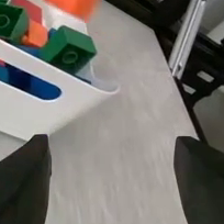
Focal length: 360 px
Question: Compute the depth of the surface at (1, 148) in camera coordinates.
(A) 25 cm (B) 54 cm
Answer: (A)

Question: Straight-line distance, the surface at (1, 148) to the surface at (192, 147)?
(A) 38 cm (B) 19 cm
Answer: (B)

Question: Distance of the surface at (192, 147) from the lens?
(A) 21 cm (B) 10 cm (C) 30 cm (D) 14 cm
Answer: (B)

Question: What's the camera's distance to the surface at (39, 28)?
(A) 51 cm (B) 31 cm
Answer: (B)

